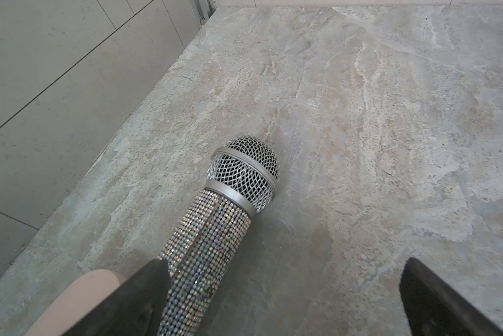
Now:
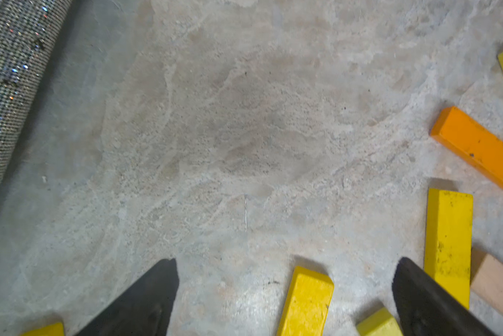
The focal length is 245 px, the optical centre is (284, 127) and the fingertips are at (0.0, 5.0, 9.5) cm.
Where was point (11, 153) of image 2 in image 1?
out of view
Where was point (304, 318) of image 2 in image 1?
out of view
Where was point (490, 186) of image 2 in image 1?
out of view
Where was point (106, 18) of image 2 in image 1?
[275, 244]
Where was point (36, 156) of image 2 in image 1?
out of view
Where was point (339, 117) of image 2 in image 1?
out of view
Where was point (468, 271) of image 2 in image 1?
out of view
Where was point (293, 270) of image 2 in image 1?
out of view
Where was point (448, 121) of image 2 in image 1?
out of view
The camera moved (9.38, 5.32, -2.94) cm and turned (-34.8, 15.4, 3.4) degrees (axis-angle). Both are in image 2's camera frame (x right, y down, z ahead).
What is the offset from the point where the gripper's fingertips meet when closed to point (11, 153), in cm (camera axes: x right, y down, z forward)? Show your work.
Same point in image 1: out of view, so can't triangulate
Depth by eye ≈ 17.1 cm
Right of the camera ≈ -19.2 cm
Down from the camera ≈ 1.6 cm
From the fingertips = (right, down, depth) − fingertips = (-19.2, 1.6, 17.1) − (0.0, 5.0, 9.5) = (-19.2, -3.4, 7.6) cm
Is that point where the fingertips would close? no
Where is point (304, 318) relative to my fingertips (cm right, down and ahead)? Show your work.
Same point in image 1: out of view, so can't triangulate
Depth by eye ≈ 17.5 cm
Right of the camera ≈ 1.4 cm
Down from the camera ≈ 12.8 cm
From the fingertips = (right, down, depth) − fingertips = (1.4, 12.8, 17.5) − (0.0, 5.0, 9.5) = (1.4, 7.8, 8.0) cm
Is that point where the fingertips would close? no
